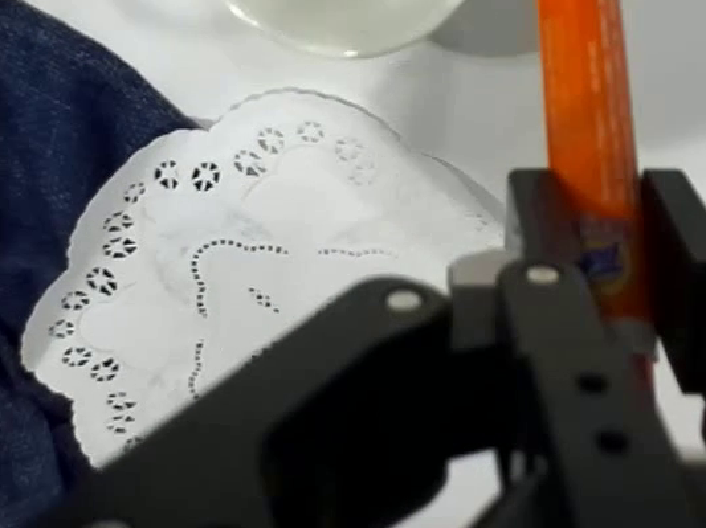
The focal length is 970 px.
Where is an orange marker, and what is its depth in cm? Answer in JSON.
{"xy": [584, 57], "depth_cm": 18.2}
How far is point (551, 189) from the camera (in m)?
0.158
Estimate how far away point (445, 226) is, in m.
0.433
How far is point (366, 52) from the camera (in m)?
0.301
